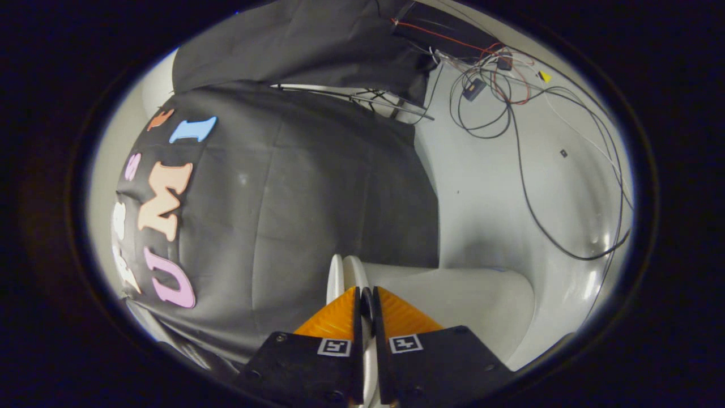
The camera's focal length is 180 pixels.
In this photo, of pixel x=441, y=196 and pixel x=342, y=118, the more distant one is pixel x=342, y=118.
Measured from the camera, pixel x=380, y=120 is 26.7 in away.
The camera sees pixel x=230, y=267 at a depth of 16.2 in.
